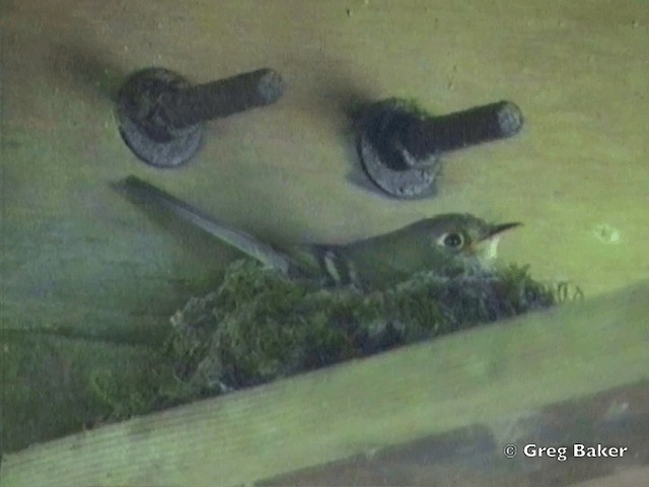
Q1. Work out how far the metal bolt near (x=184, y=109) is from the camera's viewpoint. Give it in inches. Round it. Leave out the unit.
A1. 27

Q2. Could you tell me how far apart the metal bolt near (x=184, y=109) and the moss nest near (x=331, y=321) really are in inches? Round it. Leave out the unit.
A2. 3

Q3. Point (x=95, y=155) is how far from the small bird near (x=358, y=255) in inches? Round it. Leave out the unit.
A3. 4

Q4. What's the 3D distance point (x=4, y=217) to point (x=229, y=191) in inches? Round it. Leave out the unit.
A4. 3

Q5. What depth would a depth sensor at the camera report for the moss nest near (x=331, y=321) in inches? Round it. Leave out the unit.
A5. 27

Q6. 10 inches: is the small bird near (x=358, y=255) farther than that from the camera?
A6. yes

Q7. the camera and point (x=95, y=155) less than 40 inches apart?
A7. yes

